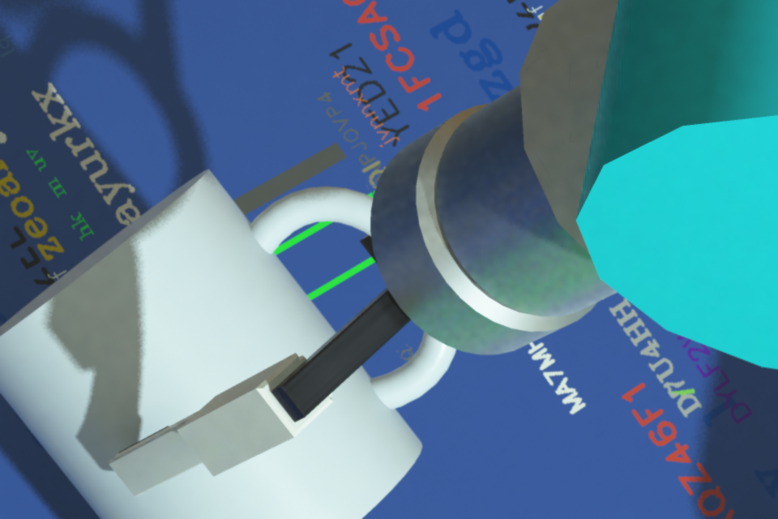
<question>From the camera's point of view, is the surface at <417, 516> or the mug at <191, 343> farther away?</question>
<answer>surface at <417, 516></answer>
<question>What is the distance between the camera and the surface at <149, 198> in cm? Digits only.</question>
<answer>91.6</answer>
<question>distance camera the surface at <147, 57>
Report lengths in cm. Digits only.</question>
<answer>93.6</answer>
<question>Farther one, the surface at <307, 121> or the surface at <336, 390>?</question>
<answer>surface at <307, 121></answer>
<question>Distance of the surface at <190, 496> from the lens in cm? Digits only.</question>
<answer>75.2</answer>
